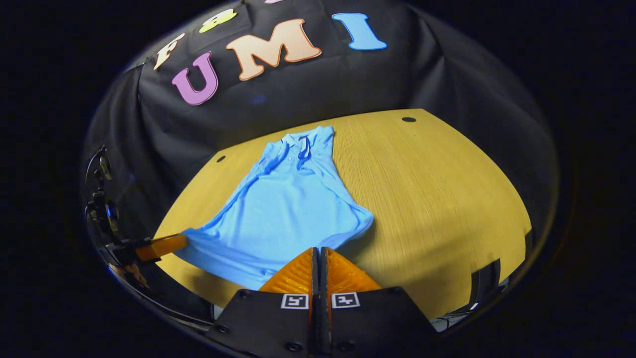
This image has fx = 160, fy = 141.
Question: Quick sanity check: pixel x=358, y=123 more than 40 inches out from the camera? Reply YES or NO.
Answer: NO

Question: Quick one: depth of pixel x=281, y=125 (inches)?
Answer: 26.5

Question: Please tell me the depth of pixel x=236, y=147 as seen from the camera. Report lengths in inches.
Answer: 27.8

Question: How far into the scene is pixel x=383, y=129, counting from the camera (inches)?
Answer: 18.7

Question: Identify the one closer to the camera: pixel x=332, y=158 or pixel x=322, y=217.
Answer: pixel x=322, y=217

